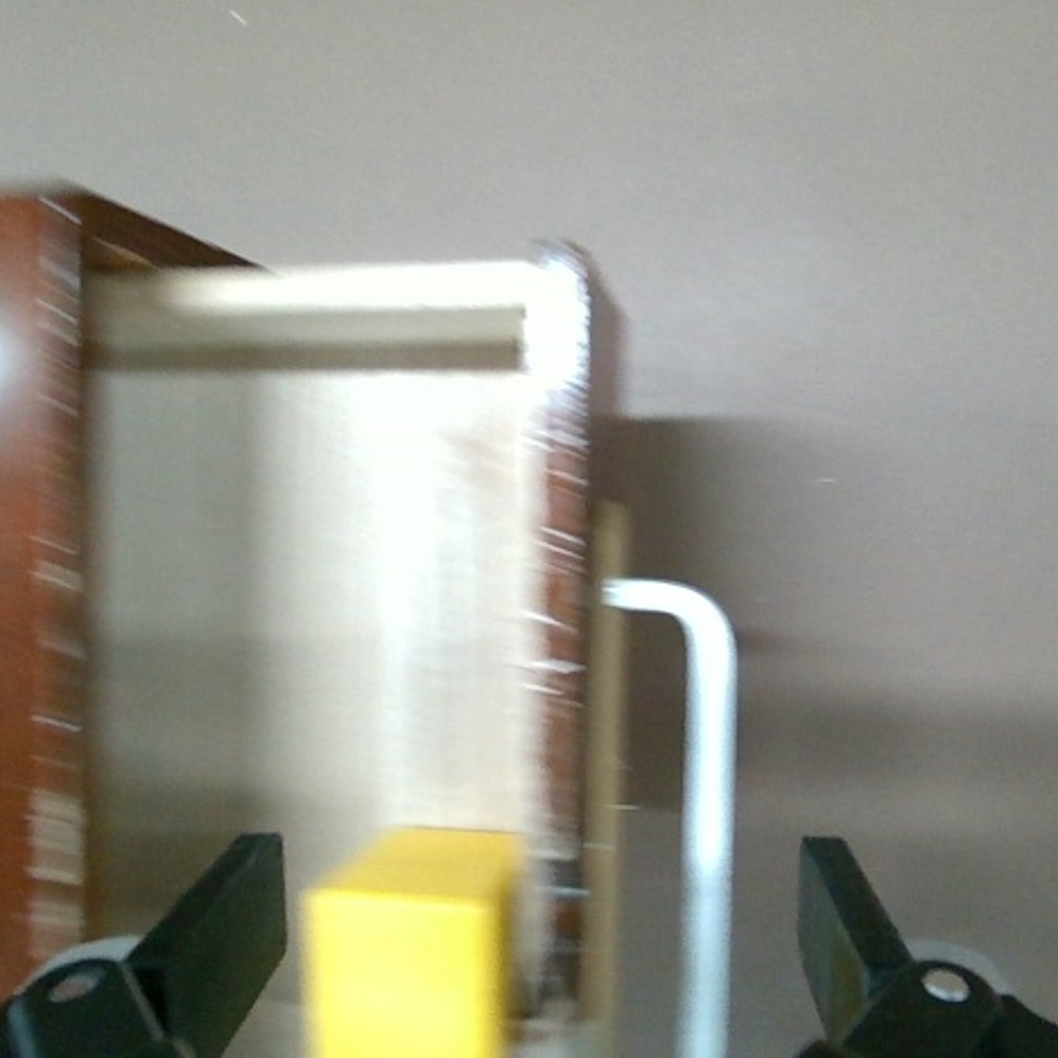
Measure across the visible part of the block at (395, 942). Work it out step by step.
True span ≈ 5.7 cm
Edges: (304, 942), (512, 942)
Apparent span = 512 - 304 = 208 px
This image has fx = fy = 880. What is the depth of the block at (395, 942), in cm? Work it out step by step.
Depth = focal length * true span / apparent span = 880 * 5.7 / 208 = 24.1 cm
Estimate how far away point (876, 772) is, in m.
0.36
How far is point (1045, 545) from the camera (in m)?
0.35
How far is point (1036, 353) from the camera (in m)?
0.34
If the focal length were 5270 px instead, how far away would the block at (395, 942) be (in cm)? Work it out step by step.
Depth = focal length * true span / apparent span = 5270 * 5.7 / 208 = 144.4 cm
